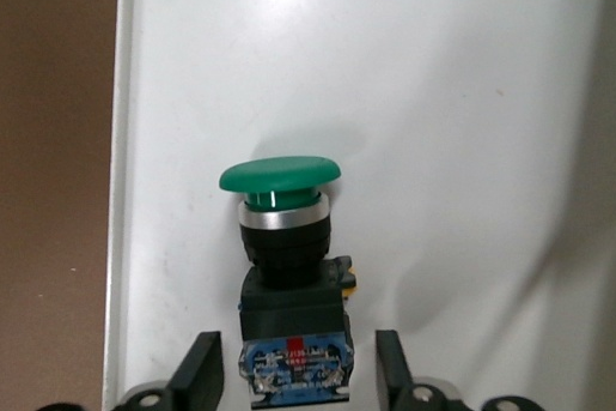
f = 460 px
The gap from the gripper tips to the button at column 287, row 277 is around 0.03 m.
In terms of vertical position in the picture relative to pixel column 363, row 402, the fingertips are further up.
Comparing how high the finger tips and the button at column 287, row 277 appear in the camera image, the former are lower.
